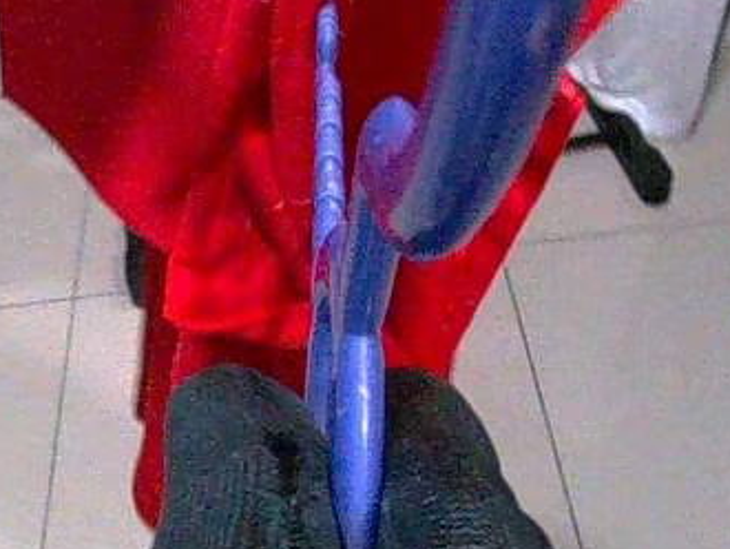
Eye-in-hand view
range to the spot at pixel column 408, row 441 = 2.9 in
Distance (the spot at pixel column 377, row 525, the spot at pixel column 686, row 206) = 44.6 in
camera distance difference the spot at pixel column 686, row 206 vs the spot at pixel column 377, row 525 = 41.7 in
lens-to-spot at pixel column 268, row 437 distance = 2.8 in
the spot at pixel column 80, row 266 depth (from camera) = 45.7 in
camera-to-spot at pixel column 509, row 120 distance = 2.3 in
